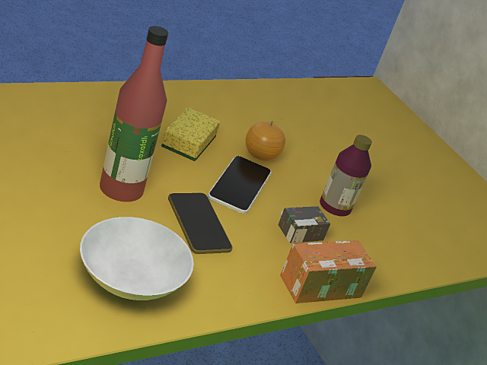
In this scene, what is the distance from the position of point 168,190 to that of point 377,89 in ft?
2.481

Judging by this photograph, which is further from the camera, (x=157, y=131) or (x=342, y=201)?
(x=342, y=201)

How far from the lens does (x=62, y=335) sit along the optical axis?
1093 mm

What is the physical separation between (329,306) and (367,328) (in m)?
0.890

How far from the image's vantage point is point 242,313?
4.006 ft

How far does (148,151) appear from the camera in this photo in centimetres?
131.4

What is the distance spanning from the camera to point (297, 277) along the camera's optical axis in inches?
49.70

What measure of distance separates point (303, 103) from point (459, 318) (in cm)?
60.4

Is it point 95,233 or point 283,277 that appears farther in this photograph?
point 283,277

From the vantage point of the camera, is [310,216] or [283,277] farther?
[310,216]

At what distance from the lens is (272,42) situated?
3.932 m

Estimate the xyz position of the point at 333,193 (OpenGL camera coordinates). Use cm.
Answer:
(16.3, -2.0, -147.4)

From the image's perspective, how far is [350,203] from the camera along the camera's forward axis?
1483mm

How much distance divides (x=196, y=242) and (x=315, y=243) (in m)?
0.191

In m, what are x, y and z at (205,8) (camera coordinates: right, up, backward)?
(-0.187, 0.864, -4.042)

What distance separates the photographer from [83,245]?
3.872ft

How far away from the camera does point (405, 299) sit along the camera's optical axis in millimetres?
1381

